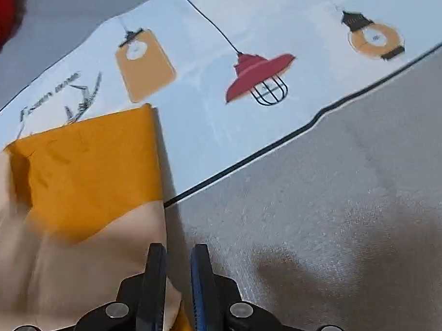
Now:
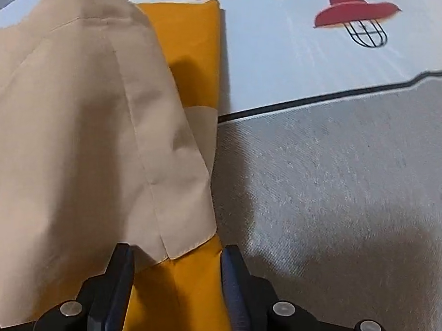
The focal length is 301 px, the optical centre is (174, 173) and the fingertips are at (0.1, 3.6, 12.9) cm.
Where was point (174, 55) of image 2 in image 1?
[125, 164]
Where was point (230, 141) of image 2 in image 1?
[177, 219]
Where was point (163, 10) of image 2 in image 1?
[108, 124]
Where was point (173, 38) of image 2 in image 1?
[119, 149]
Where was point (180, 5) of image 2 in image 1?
[121, 114]
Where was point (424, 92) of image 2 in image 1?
[325, 127]
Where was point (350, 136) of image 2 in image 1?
[266, 188]
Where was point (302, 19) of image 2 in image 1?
[216, 98]
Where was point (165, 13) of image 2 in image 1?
[110, 126]
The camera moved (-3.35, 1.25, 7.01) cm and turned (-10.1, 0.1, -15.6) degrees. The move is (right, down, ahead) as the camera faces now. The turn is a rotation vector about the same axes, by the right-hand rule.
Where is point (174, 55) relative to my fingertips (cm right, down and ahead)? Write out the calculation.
Match in image 1: (125, 164)
Lens distortion: too large to triangulate
Depth by eye ≈ 18.9 cm
Right of the camera ≈ 0.0 cm
Down from the camera ≈ -7.8 cm
From the fingertips = (right, down, depth) - fingertips = (0.0, -7.8, 18.9) - (0.1, 3.6, 12.9) = (-0.1, -11.4, 6.0) cm
Between the fingers? no
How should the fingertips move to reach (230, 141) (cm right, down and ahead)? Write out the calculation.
Match in image 1: (177, 219)
Lens distortion: small
Without the rotation = (177, 219) rotated by (10.1, -0.1, 15.6) degrees = (171, 165)
Disparity in x = 171 - 230 = -59 px
Pixels from centre = 171 - 174 = -3 px
Depth = (focal length × move right - pixels from centre × move ahead) / disparity = (301 × (-3.35) - (-3) × 7.01) / (-59) = (-1008.35 - (-21.03)) / (-59) = -987.32 / (-59) = 16.7 cm
Right of the camera = (x - centre x) × depth / focal length = (230 - 174) × 16.7 / 301 = 3.1 cm
Down from the camera = (y - centre y) × depth / focal length = (141 - 173) × 16.7 / 301 = -1.8 cm
From the fingertips = (right, down, depth) - fingertips = (3.1, -1.8, 16.7) - (0.1, 3.6, 12.9) = (3.0, -5.4, 3.8) cm
Between the fingers? no
